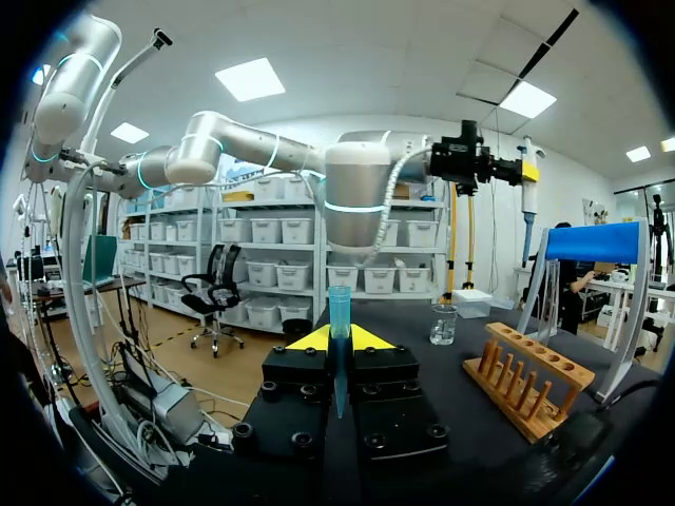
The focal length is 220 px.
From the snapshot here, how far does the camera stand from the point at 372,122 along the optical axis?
2.46m

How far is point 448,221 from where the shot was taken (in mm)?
1804

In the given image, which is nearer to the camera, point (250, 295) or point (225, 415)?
point (225, 415)

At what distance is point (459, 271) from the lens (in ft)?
7.57

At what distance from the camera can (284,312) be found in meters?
2.05

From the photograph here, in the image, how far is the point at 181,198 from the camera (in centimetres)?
219.0

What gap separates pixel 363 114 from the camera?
2472mm

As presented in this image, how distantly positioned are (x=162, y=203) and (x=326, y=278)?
2617 millimetres

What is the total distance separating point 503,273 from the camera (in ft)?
7.50

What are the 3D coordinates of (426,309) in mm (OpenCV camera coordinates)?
(293, 218, 711)

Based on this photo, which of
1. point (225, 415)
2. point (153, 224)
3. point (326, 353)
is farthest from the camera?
point (153, 224)

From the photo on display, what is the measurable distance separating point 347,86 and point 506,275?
2955 mm

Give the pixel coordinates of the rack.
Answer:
[527,377]

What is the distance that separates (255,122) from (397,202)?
7.473ft

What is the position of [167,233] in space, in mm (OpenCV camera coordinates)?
(-2266, -167, 2232)

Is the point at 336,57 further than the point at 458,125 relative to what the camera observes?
No

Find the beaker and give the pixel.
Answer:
(443, 326)

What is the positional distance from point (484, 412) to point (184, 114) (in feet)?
11.83

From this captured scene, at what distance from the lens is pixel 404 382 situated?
0.07 metres
